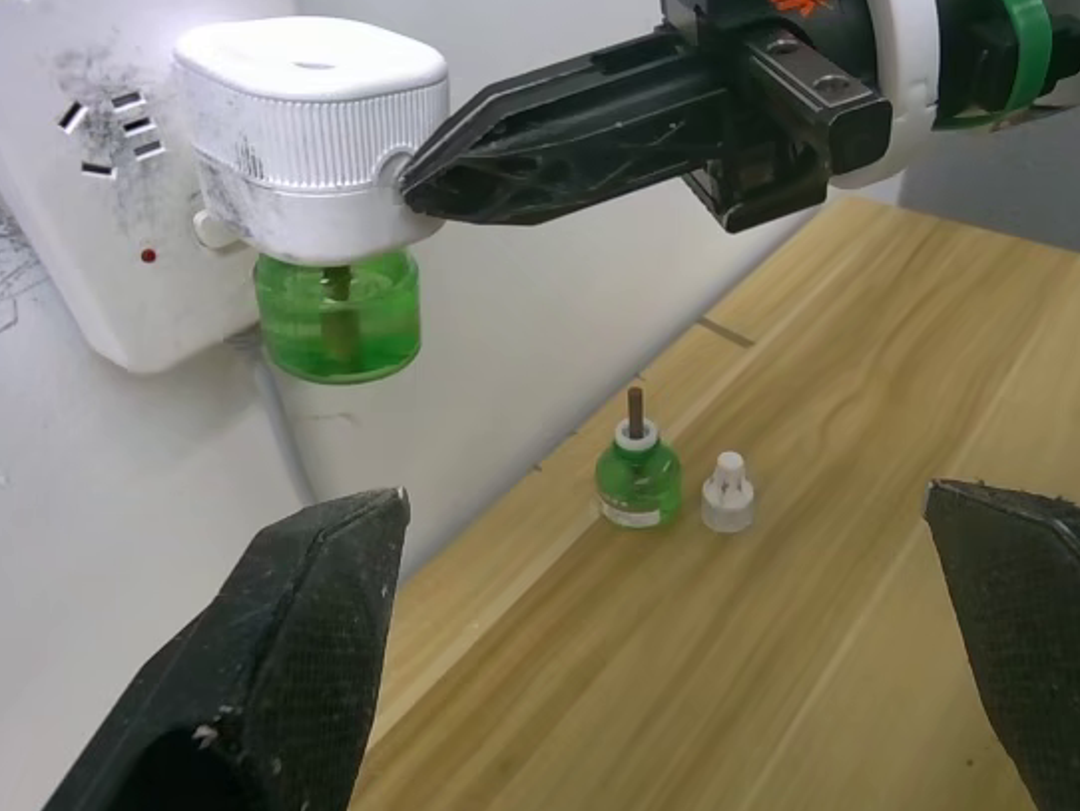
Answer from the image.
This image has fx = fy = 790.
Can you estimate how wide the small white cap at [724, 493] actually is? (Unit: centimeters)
approximately 2.7 centimeters
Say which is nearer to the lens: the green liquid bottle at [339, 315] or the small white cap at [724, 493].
the green liquid bottle
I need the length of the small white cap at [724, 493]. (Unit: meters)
approximately 0.043 meters
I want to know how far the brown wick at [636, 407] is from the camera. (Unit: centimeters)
approximately 38.8 centimeters
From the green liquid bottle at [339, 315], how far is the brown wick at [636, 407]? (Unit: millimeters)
approximately 207 millimeters
